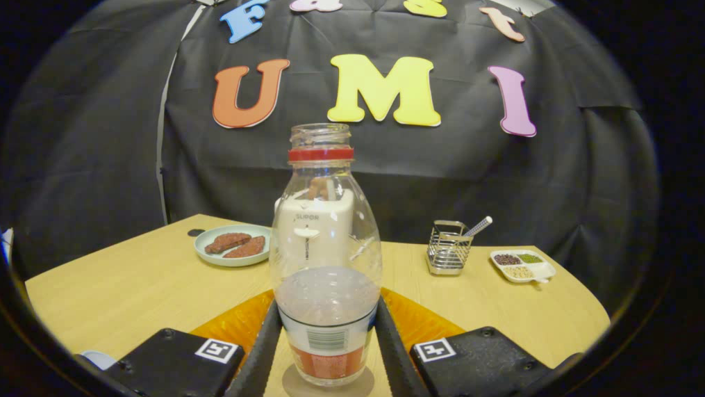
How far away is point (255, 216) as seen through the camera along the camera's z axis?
71.9cm

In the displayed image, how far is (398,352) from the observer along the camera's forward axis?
71mm

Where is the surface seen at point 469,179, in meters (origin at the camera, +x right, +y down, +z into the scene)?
(0.351, -0.064, 0.614)

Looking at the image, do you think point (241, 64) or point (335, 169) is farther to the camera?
point (241, 64)

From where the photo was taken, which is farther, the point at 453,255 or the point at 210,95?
the point at 210,95

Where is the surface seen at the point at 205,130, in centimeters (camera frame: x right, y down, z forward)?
(-57.6, -31.8, 73.1)

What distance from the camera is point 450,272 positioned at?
1.300 feet

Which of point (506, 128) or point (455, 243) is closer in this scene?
point (455, 243)

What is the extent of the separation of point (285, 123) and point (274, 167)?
0.168 meters

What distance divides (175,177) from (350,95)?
0.839 meters

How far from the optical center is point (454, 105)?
23.42 inches

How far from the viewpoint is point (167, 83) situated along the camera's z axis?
28.00 inches

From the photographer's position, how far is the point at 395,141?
630mm

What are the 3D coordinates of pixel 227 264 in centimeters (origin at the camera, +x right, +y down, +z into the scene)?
(-24.1, 14.9, 38.0)

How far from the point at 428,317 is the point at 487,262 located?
0.451 meters

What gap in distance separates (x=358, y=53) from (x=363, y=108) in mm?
257

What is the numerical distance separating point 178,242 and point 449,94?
3.016ft

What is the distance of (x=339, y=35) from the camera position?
0.625m

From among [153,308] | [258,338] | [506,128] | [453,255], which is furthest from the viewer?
[506,128]

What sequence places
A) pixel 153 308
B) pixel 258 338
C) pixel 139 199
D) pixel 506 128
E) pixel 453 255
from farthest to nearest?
pixel 139 199 → pixel 506 128 → pixel 453 255 → pixel 153 308 → pixel 258 338

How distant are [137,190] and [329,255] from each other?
3.527 ft

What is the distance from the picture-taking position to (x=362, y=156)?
64.6 centimetres

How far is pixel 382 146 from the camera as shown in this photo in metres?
0.637
